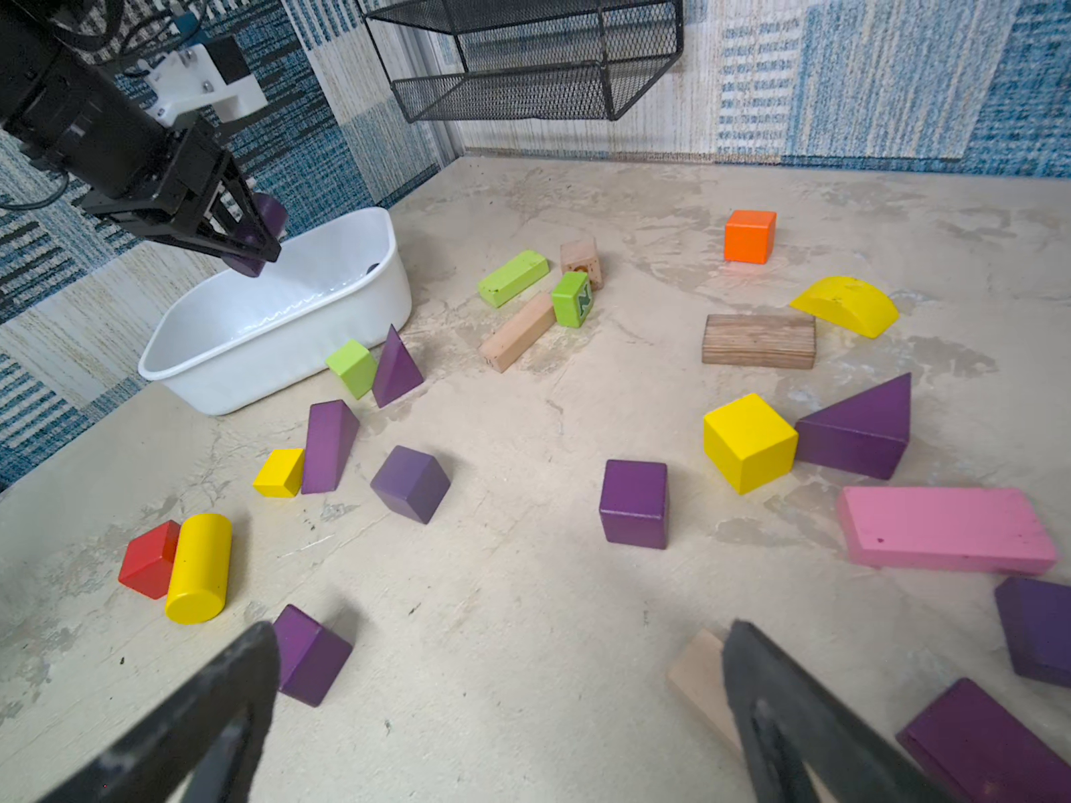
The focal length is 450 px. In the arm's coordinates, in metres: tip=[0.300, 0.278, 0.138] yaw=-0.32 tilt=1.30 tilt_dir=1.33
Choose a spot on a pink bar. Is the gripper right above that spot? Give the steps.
Pink bar: at (918, 528)
Spot straight below the gripper: (595, 779)
Error right in the image ~ 0.145 m
Error up in the image ~ 0.068 m
Image right, in the arm's axes = (cos(yaw), sin(yaw)) = (cos(-0.32), sin(-0.32)) = (0.949, -0.315)
Image up, in the arm's axes = (-sin(yaw), cos(yaw)) = (0.315, 0.949)
Move = error right * image right + error up * image up = 0.145 * (0.949, -0.315) + 0.068 * (0.315, 0.949) = (0.159, 0.019) m
New position = tip + move = (0.300, 0.278) + (0.159, 0.019) = (0.459, 0.297) m
Length of the move = sqrt(0.159**2 + 0.019**2) = 0.160 m
Lined up (within 0.02 m)? 0.160 >= 0.02, so no
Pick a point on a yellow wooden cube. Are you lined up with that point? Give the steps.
Yellow wooden cube: at (748, 439)
Spot straight below the gripper: (595, 779)
Error right in the image ~ 0.094 m
Error up in the image ~ 0.112 m
Image right, in the arm's axes = (cos(yaw), sin(yaw)) = (cos(-0.32), sin(-0.32)) = (0.949, -0.315)
Image up, in the arm's axes = (-sin(yaw), cos(yaw)) = (0.315, 0.949)
Move = error right * image right + error up * image up = 0.094 * (0.949, -0.315) + 0.112 * (0.315, 0.949) = (0.124, 0.077) m
New position = tip + move = (0.300, 0.278) + (0.124, 0.077) = (0.424, 0.355) m
Length of the move = sqrt(0.124**2 + 0.077**2) = 0.146 m
Lined up (within 0.02 m)? 0.146 >= 0.02, so no
